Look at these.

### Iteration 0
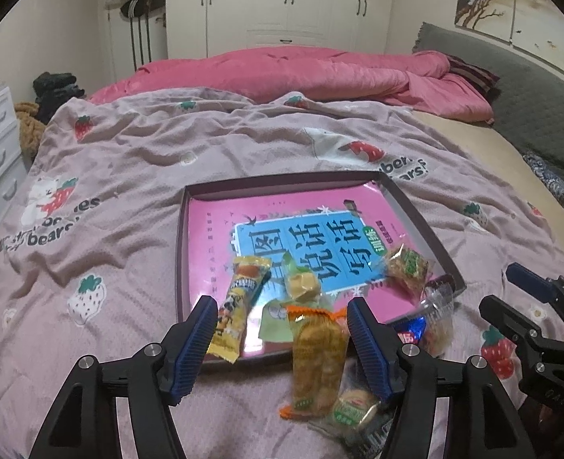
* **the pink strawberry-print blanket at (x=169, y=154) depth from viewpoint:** 15 inches
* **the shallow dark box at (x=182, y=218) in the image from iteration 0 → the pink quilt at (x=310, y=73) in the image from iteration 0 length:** 26 inches

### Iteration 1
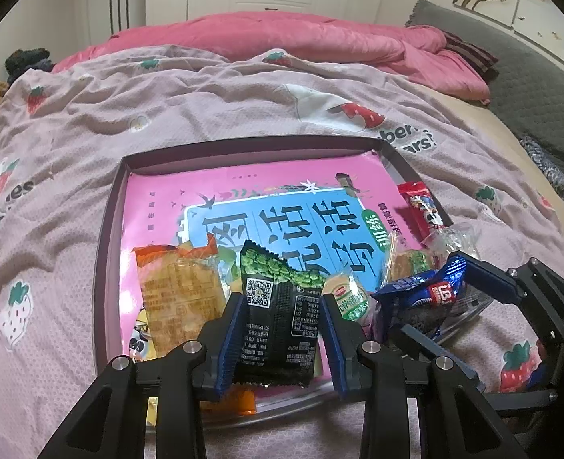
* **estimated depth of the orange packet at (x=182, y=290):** 4 inches
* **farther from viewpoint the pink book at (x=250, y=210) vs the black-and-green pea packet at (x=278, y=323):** The pink book
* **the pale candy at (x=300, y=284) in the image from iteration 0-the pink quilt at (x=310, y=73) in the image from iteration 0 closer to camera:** The pale candy
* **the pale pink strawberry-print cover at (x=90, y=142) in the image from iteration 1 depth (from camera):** 9 inches
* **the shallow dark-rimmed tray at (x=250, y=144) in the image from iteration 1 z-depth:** 10 inches
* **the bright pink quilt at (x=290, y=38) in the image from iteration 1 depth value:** 20 inches
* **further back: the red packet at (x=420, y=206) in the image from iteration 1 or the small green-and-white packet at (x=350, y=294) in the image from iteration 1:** The red packet
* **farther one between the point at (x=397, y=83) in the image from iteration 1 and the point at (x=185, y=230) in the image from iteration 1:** The point at (x=397, y=83) in the image from iteration 1
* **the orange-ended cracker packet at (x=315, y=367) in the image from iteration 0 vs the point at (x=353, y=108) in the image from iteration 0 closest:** The orange-ended cracker packet at (x=315, y=367) in the image from iteration 0
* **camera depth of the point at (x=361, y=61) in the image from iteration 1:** 26 inches
